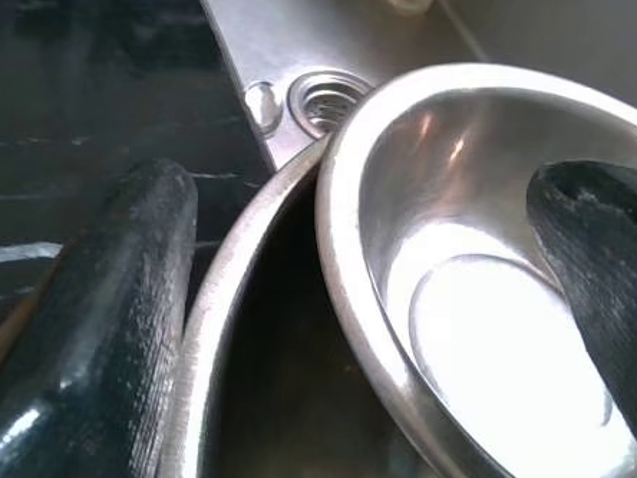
### What's the range from the camera to the outer bowl seen at 225,332?
94 mm

### How much distance separates the camera from the inner bowl seen at 472,289?
161 mm

### Report the depth value at the surface at 425,439.
85 mm

### What depth would a depth sensor at the camera report for the surface at 421,79?
132 mm

### Where along the depth axis is the surface at 537,310, counting from the camera?
164 mm

### Who's farther from the camera here, the surface at 432,368 or the surface at 423,450?
the surface at 432,368

### Need depth of the surface at 471,15 from the camera.
666 mm

